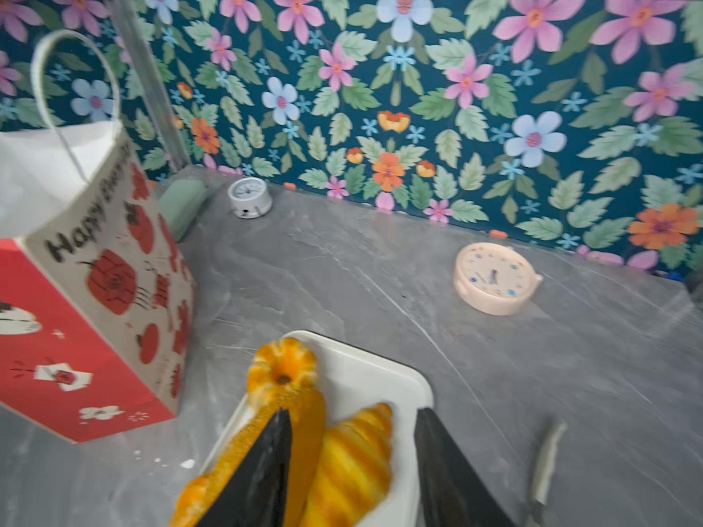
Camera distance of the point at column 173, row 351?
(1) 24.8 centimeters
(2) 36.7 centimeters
(2)
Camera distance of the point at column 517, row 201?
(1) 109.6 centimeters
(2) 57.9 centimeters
(2)
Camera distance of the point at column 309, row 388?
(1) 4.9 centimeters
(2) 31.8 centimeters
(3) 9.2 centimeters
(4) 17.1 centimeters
(2)
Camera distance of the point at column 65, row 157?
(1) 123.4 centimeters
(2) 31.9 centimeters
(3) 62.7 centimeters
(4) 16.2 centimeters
(2)
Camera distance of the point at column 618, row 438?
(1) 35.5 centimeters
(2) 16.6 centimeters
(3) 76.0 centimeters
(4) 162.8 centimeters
(1)
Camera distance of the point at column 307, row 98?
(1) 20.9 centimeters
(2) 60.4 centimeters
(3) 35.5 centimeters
(2)
